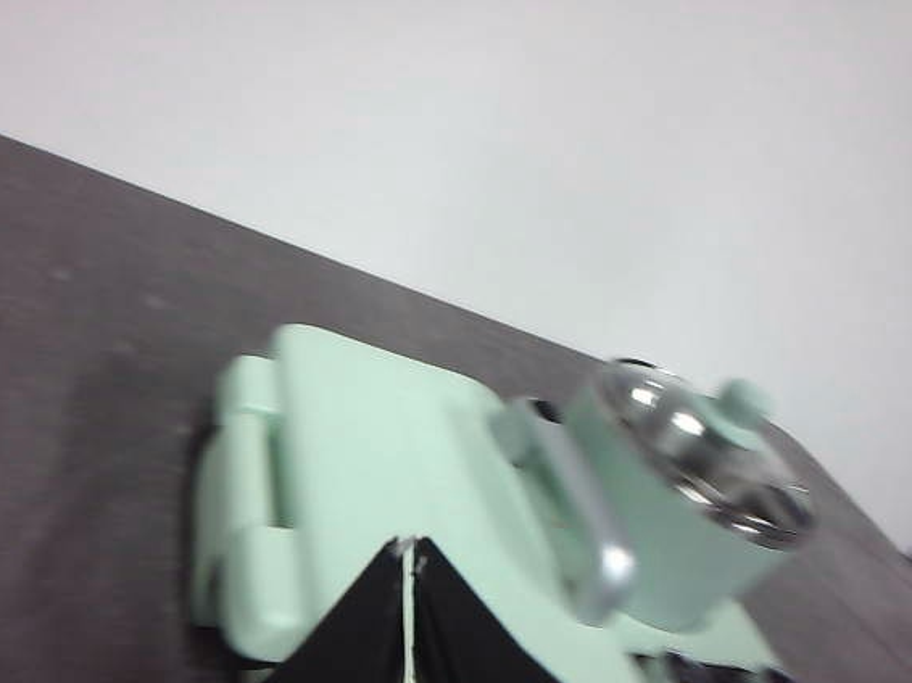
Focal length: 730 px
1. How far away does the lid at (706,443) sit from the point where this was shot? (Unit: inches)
17.2in
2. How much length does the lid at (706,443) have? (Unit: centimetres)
14.7cm
